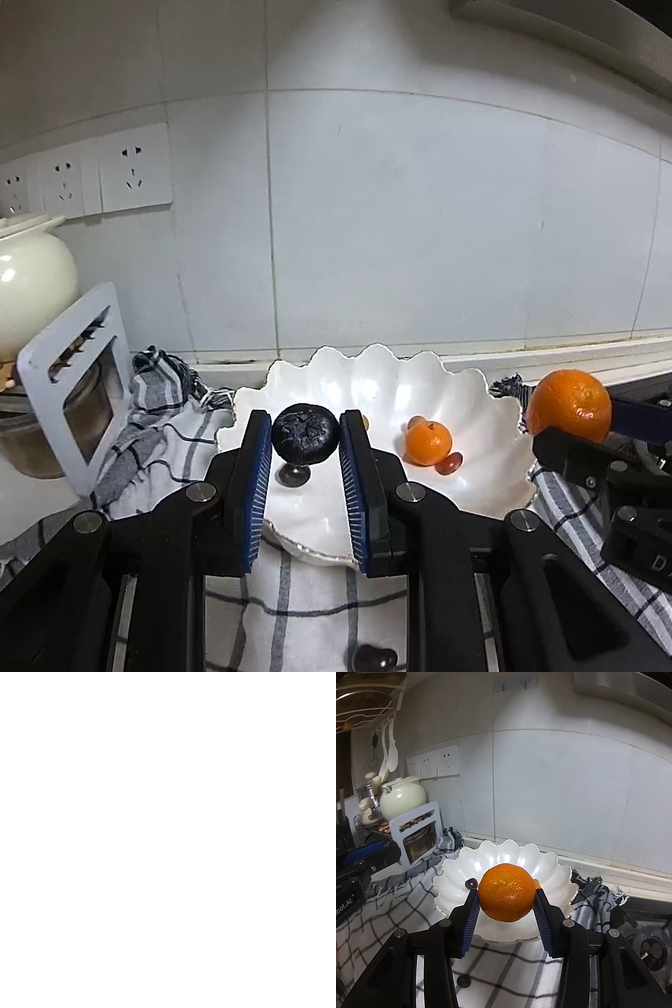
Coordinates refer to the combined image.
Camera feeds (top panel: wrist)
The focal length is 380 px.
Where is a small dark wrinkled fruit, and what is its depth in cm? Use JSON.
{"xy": [304, 440], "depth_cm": 11.5}
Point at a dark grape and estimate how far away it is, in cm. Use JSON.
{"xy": [294, 476], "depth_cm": 32.1}
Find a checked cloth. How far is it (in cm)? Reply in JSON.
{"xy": [309, 614], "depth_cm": 21.6}
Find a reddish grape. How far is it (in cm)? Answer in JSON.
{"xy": [449, 463], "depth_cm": 32.9}
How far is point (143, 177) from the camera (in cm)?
36.5
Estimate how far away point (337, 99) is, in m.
0.34
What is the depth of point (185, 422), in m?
0.41
